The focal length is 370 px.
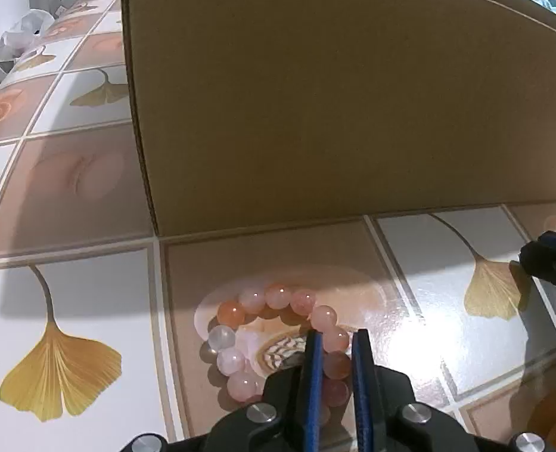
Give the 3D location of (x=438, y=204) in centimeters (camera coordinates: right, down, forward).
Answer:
(8.4, -1.2, 18.0)

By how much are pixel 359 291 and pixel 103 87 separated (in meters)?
0.232

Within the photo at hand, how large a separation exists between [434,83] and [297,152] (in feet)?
0.186

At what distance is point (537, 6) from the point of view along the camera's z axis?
213 millimetres

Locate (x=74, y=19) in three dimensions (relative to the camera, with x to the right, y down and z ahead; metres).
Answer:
(-0.270, -0.266, 0.366)

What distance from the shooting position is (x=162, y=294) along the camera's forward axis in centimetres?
13.7

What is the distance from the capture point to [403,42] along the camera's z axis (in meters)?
0.102

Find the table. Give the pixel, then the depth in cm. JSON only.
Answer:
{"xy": [51, 225], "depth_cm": 15.3}

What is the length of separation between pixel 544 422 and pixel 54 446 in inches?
7.50

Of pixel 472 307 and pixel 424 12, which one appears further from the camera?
pixel 472 307

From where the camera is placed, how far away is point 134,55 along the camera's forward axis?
92 millimetres

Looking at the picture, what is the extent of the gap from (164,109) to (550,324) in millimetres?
193

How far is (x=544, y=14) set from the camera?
8.24 inches

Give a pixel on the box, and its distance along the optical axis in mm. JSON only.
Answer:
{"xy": [349, 93], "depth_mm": 117}

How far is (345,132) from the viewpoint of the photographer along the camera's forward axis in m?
0.130

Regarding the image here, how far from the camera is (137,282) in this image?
0.457 feet

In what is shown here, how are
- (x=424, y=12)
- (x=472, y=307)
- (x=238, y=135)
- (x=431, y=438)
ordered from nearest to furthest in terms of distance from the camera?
1. (x=431, y=438)
2. (x=424, y=12)
3. (x=238, y=135)
4. (x=472, y=307)

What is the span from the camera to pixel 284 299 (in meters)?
0.138

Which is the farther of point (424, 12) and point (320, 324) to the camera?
point (320, 324)

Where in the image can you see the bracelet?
[272,302]
